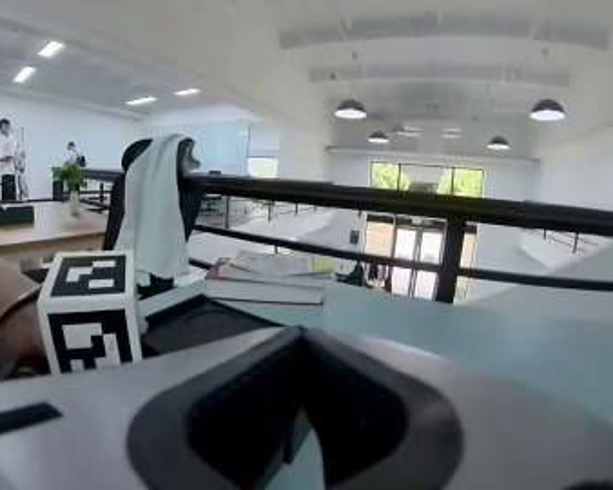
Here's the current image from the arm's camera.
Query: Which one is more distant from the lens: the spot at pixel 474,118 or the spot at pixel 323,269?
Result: the spot at pixel 474,118
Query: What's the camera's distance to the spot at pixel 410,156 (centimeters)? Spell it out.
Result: five hundred eighty-eight centimetres
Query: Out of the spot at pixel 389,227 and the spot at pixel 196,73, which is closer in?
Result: the spot at pixel 196,73
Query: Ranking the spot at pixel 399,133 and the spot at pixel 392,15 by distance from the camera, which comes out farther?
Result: the spot at pixel 399,133
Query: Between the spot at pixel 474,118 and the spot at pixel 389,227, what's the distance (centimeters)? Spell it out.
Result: three hundred thirty-two centimetres
